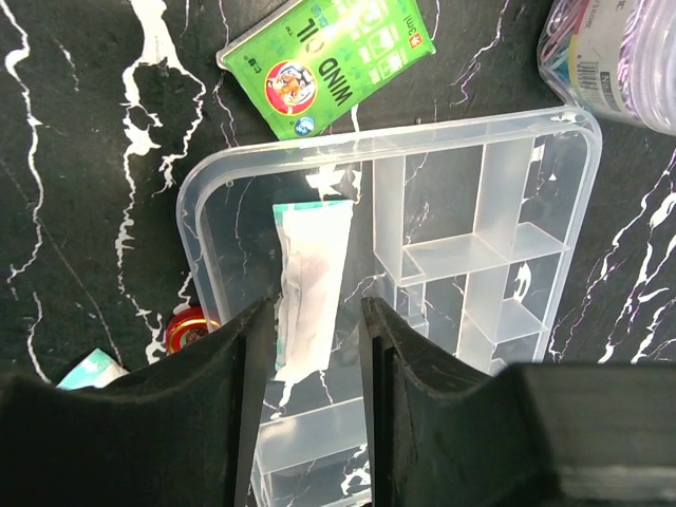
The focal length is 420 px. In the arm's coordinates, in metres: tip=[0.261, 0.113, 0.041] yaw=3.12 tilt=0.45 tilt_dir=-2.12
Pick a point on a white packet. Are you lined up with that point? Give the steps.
White packet: pixel (313, 229)
Going straight down, the gripper lands at: (306, 278)
Offset right in the image ~ 0.003 m
Offset up in the image ~ 0.021 m
Image right, in the arm's axes = (cos(yaw), sin(yaw)) = (cos(3.12), sin(3.12)) = (-1.000, 0.022)
Image up, in the arm's axes = (-sin(yaw), cos(yaw)) = (-0.022, -1.000)
Move = offset right * image right + offset up * image up = 0.003 * (-1.000, 0.022) + 0.021 * (-0.022, -1.000) = (-0.003, -0.021) m
Target = tip + move = (0.261, 0.113) + (-0.003, -0.021) = (0.258, 0.092) m
Distance to move = sqrt((-0.003)**2 + (-0.021)**2) = 0.021 m
Lined up (within 0.02 m)? 0.021 >= 0.02, so no
